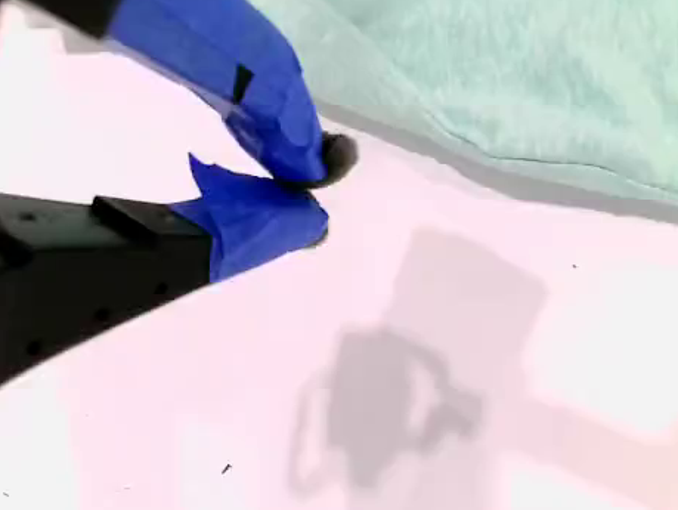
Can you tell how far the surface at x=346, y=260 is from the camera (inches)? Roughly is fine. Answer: That's 8 inches.
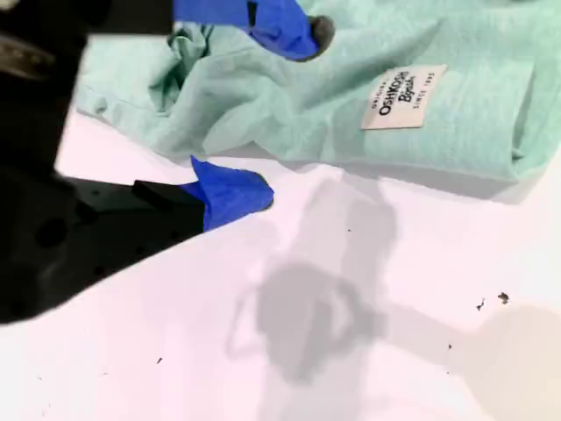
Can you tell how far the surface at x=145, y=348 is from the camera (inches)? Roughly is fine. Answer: That's 9 inches.
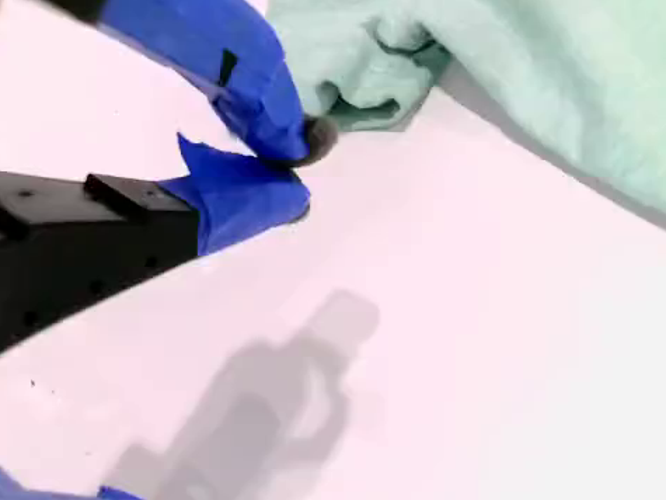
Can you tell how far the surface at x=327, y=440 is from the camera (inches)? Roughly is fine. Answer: That's 6 inches.
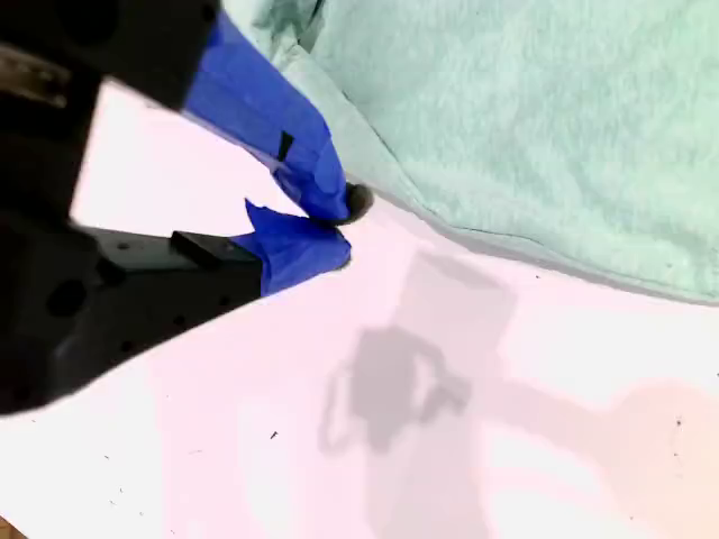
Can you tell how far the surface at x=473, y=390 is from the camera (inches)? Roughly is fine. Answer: That's 6 inches.
